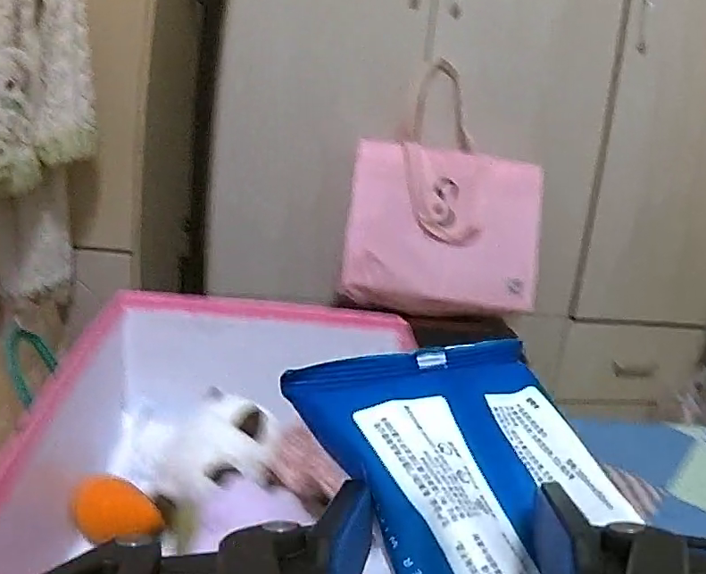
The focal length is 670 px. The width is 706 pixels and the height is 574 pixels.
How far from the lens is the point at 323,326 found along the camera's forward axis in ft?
1.532

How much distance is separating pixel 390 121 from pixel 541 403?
100.5 centimetres

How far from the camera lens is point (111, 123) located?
4.019 ft

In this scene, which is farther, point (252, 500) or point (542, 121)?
point (542, 121)

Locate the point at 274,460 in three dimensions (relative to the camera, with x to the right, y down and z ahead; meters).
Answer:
(-0.048, 0.101, 0.383)

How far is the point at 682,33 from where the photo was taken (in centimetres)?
110.6

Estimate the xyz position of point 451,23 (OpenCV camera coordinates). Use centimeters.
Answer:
(15.9, -46.2, 109.3)

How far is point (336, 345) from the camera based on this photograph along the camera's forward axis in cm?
47.1

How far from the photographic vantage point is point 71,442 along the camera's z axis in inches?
13.84

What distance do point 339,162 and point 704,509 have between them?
0.865m

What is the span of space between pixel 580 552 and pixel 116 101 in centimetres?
128.5

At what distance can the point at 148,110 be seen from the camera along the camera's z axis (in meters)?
1.242

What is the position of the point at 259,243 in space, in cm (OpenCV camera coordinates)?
(-17.0, -8.0, 120.0)

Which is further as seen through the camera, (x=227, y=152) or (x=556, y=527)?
(x=227, y=152)

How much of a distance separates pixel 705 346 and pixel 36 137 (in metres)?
1.417

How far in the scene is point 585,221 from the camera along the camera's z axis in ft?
4.003

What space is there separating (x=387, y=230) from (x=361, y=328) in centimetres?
62.9

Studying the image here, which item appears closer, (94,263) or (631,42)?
(631,42)

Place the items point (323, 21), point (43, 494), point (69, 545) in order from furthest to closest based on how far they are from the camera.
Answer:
1. point (323, 21)
2. point (69, 545)
3. point (43, 494)

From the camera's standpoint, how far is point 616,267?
1256mm

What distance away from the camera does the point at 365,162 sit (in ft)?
3.609

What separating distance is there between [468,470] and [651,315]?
4.199 feet

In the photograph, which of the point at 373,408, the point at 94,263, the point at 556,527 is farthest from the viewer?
the point at 94,263
